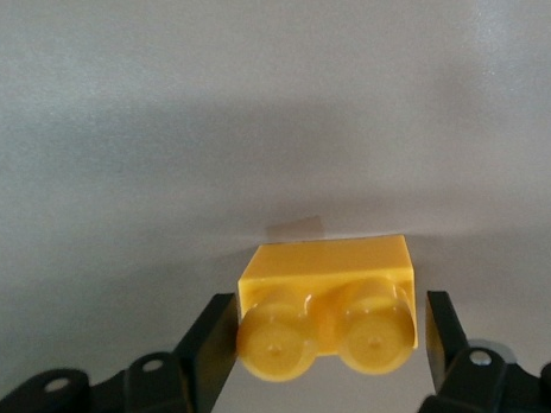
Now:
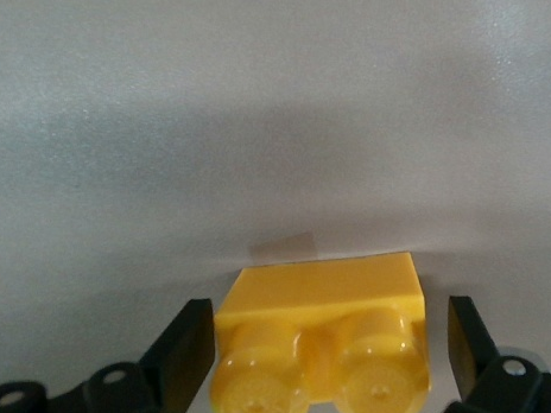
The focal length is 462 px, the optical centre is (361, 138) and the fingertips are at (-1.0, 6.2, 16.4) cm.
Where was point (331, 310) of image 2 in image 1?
[335, 279]
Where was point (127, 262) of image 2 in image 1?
[161, 238]
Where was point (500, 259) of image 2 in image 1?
[481, 242]
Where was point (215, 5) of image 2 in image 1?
[241, 18]
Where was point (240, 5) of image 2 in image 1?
[262, 19]
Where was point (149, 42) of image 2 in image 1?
[183, 49]
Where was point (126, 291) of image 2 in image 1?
[160, 262]
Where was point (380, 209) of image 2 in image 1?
[379, 197]
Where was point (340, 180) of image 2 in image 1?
[345, 172]
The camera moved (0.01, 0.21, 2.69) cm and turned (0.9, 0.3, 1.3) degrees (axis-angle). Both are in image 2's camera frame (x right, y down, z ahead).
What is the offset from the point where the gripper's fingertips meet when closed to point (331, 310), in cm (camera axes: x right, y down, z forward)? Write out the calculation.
Match in image 1: (335, 279)
Lens distortion: small
With the camera's turn undone = (335, 279) rotated by (-0.9, -0.3, -1.3) degrees = (336, 288)
Disparity in y = 288 - 310 = -22 px
Pixels from centre = 288 - 138 = 150 px
Depth = (focal length * move down - pixels from centre * move ahead) / disparity = (462 * 0.21 - 150 * 2.69) / (-22) = (97.02 - 403.5) / (-22) = -306.48 / (-22) = 13.9 cm
Right of the camera = (x - centre x) * depth / focal length = (331 - 361) * 13.9 / 462 = -0.9 cm
Down from the camera = (y - centre y) * depth / focal length = (310 - 138) * 13.9 / 462 = 5.2 cm
Offset = (right, down, depth) - fingertips = (-0.9, 5.2, 13.9) - (-1.0, 6.2, 16.4) = (0.1, -1.0, -2.5) cm
Is that point where the fingertips would close? maybe
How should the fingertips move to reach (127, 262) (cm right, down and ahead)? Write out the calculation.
Match in image 1: (161, 238)
Lens distortion: small
With the camera's turn undone = (161, 238) rotated by (-0.9, -0.3, -1.3) degrees = (160, 250)
Disparity in x = 160 - 127 = 33 px
Pixels from centre = 160 - 361 = -201 px
Depth = (focal length * move right - pixels from centre * move ahead) / disparity = (462 * 0.01 - (-201) * 2.69) / 33 = (4.62 - (-540.69)) / 33 = 545.31 / 33 = 16.5 cm
Right of the camera = (x - centre x) * depth / focal length = (127 - 361) * 16.5 / 462 = -8.4 cm
Down from the camera = (y - centre y) * depth / focal length = (262 - 138) * 16.5 / 462 = 4.4 cm
Offset = (right, down, depth) - fingertips = (-8.4, 4.4, 16.5) - (-1.0, 6.2, 16.4) = (-7.4, -1.8, 0.1) cm
Is that point where the fingertips would close? no
